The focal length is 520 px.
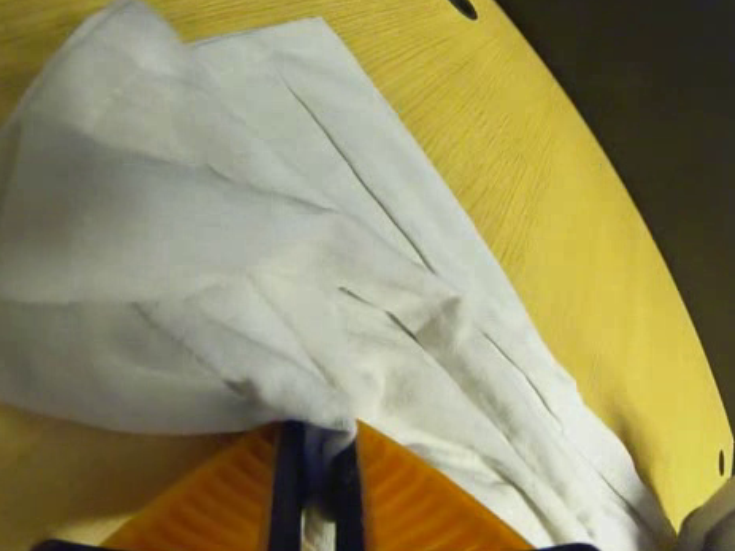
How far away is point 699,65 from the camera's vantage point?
414 millimetres

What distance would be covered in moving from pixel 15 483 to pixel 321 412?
0.088m

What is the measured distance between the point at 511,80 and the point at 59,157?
0.410 m

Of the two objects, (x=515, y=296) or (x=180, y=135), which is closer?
(x=180, y=135)

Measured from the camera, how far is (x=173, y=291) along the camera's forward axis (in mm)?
131

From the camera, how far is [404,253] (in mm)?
200

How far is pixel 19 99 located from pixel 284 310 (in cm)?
11.2

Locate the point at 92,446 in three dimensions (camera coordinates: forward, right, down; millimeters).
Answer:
(113, -70, 54)

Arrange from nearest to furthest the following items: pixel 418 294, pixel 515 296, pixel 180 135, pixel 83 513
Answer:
pixel 83 513, pixel 180 135, pixel 418 294, pixel 515 296

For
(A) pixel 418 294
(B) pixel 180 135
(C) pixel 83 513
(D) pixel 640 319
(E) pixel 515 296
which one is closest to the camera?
(C) pixel 83 513

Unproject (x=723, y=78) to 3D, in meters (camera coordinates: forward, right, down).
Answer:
(0.405, 0.388, -0.216)

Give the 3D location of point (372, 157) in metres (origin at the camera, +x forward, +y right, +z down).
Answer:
(0.214, 0.003, -0.057)

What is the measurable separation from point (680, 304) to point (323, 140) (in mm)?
638

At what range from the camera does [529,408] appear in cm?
22.3

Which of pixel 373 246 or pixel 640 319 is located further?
pixel 640 319

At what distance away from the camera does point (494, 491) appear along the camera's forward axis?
0.191m

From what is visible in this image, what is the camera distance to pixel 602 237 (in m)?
0.443

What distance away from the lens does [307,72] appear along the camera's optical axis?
8.11 inches

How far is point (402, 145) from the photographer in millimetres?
236

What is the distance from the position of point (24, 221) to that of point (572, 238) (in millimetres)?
371

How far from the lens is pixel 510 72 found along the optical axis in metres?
0.426

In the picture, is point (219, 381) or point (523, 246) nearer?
point (219, 381)

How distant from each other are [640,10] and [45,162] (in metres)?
0.555
